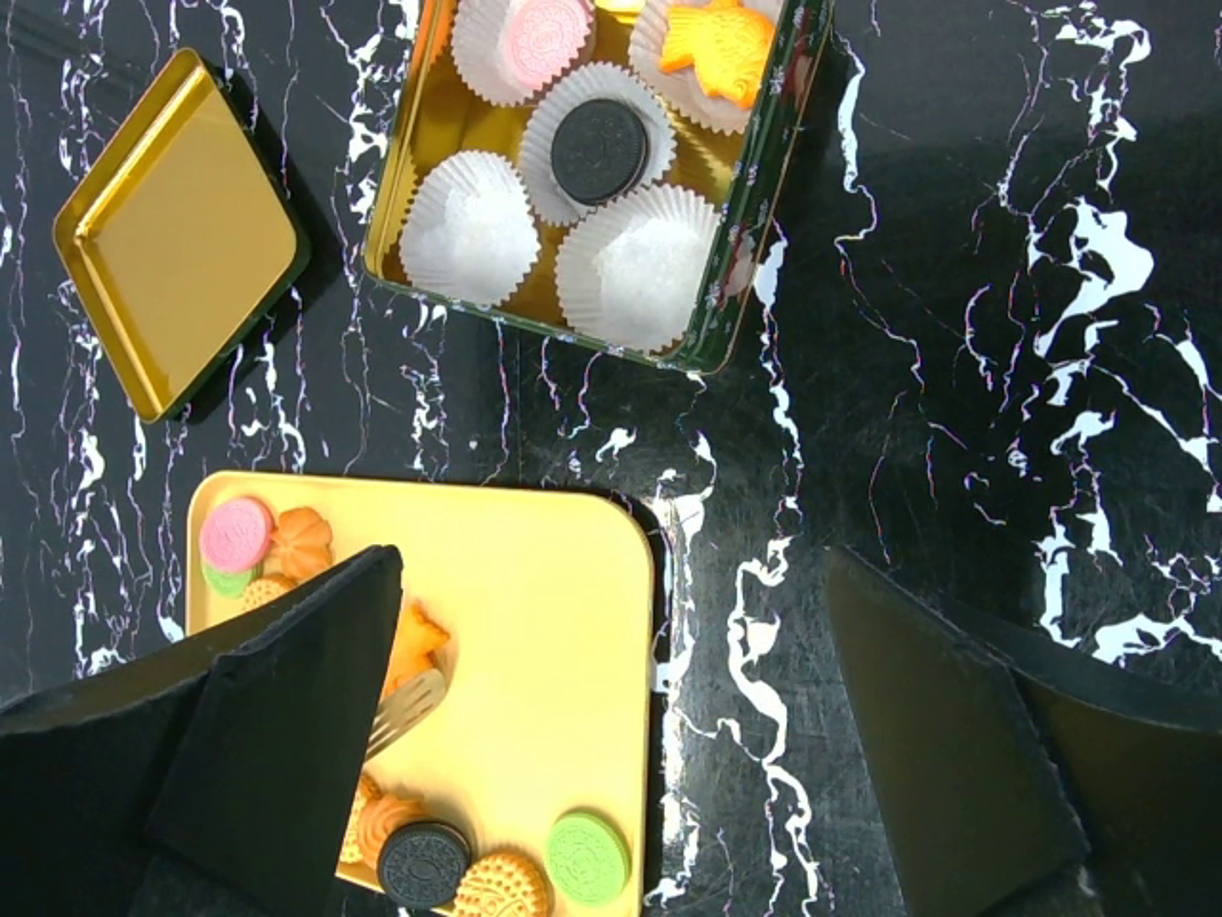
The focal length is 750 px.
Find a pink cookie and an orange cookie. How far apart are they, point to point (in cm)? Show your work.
Pink cookie: pixel (235, 535), depth ≈ 43.7 cm
Orange cookie: pixel (503, 883), depth ≈ 36.5 cm
Gap in the image plane ≈ 23.5 cm
Depth gap = 43.7 − 36.5 = 7.2 cm
Straight-line distance = √(gap in the image plane² + depth gap²) = √(23.5² + 7.2²) = 24.6 cm
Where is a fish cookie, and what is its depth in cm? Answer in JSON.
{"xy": [722, 39], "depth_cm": 30.4}
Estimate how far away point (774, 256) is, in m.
0.323
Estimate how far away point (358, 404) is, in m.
0.419
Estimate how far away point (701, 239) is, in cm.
32.7
